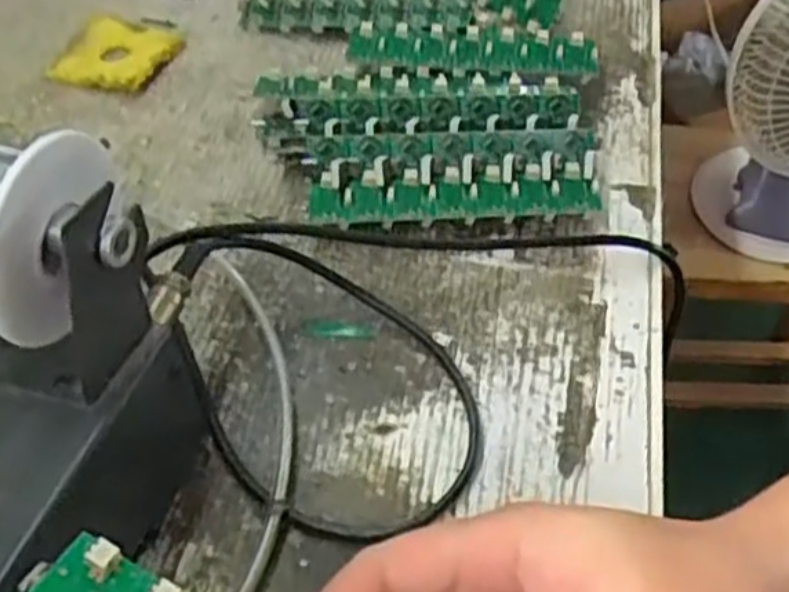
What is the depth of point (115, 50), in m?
0.498
